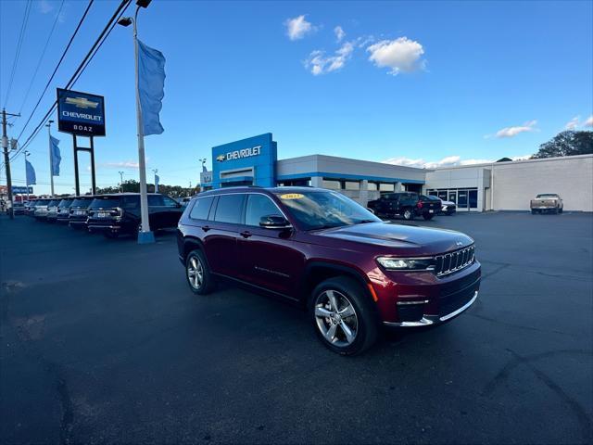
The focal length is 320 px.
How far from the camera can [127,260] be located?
8750 mm

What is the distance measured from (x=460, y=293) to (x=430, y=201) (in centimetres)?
1920

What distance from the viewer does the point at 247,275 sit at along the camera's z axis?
14.4 feet

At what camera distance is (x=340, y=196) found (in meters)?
5.14

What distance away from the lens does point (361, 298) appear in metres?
3.11

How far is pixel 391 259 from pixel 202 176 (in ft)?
147

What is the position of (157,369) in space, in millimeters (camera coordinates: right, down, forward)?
(-1374, 1457, 3141)

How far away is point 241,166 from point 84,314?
2783cm

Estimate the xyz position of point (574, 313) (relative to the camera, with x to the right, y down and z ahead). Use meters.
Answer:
(3.84, 1.26, 4.37)

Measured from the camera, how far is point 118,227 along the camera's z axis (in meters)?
12.5

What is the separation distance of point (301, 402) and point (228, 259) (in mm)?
2555

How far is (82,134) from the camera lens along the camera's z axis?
2370 cm

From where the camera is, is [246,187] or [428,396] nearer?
[428,396]

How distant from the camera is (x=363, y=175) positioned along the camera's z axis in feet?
102

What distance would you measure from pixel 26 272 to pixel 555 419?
1005 centimetres

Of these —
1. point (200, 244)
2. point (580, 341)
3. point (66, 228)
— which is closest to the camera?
point (580, 341)

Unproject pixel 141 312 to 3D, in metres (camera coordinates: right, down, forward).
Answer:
(-2.32, 1.35, 4.73)

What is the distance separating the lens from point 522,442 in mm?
2141

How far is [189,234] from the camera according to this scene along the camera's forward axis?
564 centimetres

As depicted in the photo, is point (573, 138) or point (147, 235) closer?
point (147, 235)

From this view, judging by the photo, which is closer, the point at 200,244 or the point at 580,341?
the point at 580,341

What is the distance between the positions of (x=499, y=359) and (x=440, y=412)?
1203 millimetres

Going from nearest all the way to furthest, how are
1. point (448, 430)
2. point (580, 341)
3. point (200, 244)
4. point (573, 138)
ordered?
point (448, 430) → point (580, 341) → point (200, 244) → point (573, 138)
